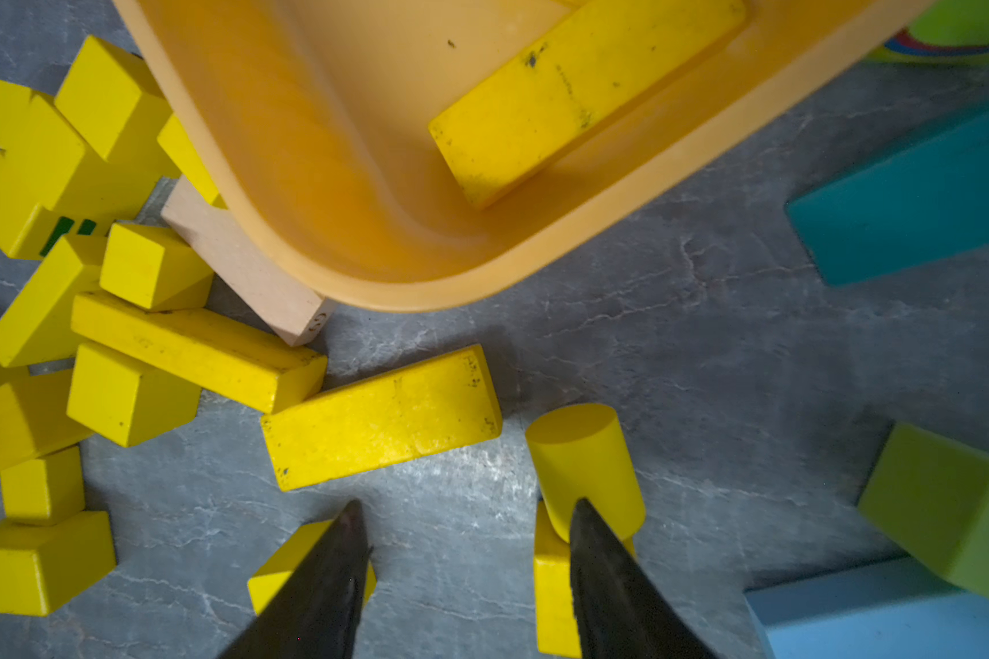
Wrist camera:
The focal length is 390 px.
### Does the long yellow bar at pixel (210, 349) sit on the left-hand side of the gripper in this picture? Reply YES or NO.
YES

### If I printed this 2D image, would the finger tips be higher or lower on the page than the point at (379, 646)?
higher

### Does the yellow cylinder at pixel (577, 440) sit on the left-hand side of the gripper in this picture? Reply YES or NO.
NO

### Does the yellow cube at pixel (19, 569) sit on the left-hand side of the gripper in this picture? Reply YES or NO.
YES

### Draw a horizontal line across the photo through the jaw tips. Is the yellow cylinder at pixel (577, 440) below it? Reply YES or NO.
NO

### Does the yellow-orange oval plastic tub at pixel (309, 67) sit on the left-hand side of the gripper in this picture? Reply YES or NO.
YES

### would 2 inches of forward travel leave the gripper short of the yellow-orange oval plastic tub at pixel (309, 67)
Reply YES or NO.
YES

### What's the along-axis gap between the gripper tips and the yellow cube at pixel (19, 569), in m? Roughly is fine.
0.04

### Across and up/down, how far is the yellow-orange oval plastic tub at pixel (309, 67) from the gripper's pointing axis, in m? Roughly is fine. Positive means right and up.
[-0.06, 0.10]

